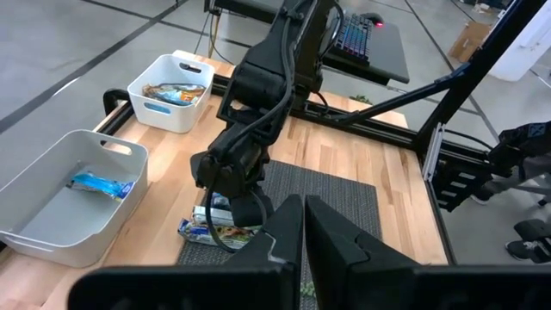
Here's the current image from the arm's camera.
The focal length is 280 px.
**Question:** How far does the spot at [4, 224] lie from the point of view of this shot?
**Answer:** 38.3 cm

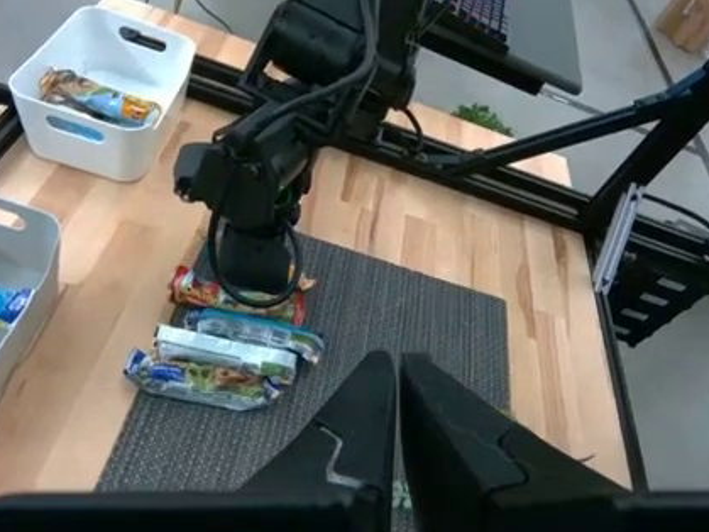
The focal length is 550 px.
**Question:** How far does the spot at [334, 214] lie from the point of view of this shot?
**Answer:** 67.0 cm

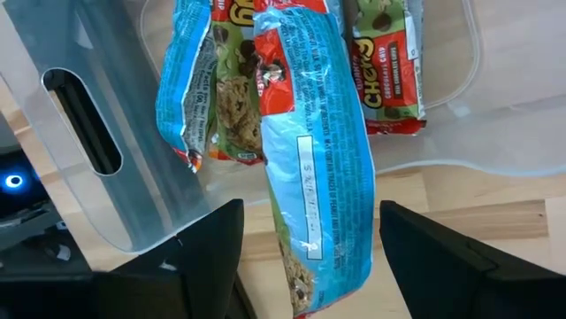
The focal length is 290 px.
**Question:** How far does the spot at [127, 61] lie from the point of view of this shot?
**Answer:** 18.8 cm

